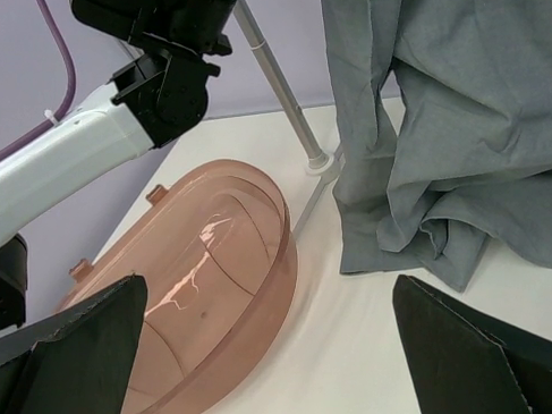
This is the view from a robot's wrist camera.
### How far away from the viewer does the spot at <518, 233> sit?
490 mm

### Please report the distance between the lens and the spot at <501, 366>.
79 mm

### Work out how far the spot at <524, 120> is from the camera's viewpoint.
370 mm

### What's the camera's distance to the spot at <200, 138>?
1063 mm

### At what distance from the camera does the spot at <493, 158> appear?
384 mm

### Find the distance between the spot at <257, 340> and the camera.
533 mm

